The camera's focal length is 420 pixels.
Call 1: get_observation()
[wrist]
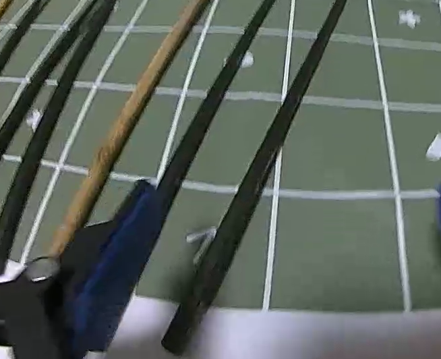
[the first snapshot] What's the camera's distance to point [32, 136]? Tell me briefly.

19.0 cm or so.

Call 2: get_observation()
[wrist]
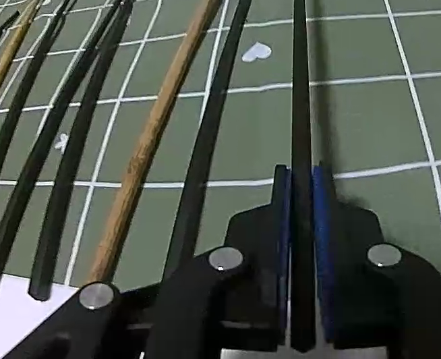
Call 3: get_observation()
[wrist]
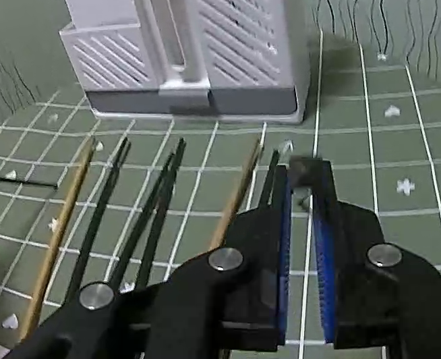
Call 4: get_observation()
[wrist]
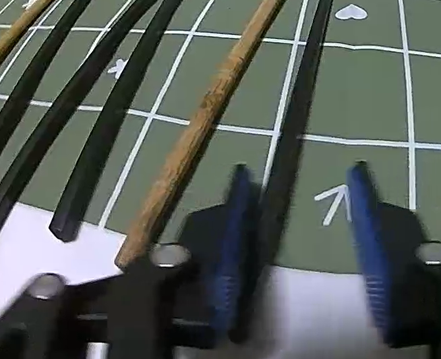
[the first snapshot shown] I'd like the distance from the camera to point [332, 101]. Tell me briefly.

Around 18.7 cm.

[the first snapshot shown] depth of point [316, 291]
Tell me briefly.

Roughly 13.9 cm.

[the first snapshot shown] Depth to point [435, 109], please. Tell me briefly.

Approximately 17.6 cm.

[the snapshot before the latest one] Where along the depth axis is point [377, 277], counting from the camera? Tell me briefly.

Estimated at 7.9 cm.

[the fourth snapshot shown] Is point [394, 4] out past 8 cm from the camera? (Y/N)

Y

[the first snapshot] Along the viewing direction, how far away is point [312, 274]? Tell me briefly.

Depth: 14.3 cm.

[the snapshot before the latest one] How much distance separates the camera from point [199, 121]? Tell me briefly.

41.1 cm.

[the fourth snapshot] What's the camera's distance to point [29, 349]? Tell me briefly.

Around 6.6 cm.

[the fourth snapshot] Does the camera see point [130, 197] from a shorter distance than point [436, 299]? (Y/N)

N

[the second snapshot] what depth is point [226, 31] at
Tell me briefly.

22.1 cm, roughly.

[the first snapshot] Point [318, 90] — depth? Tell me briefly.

About 19.1 cm from the camera.

